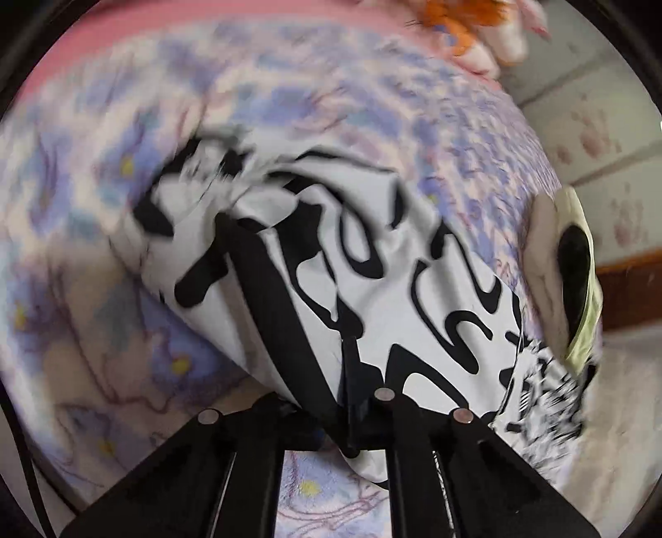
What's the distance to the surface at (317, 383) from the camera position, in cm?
8.7 cm
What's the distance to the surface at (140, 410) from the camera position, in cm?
7.9 cm
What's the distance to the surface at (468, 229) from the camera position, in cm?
22.2 cm
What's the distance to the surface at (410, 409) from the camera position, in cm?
7.4 cm
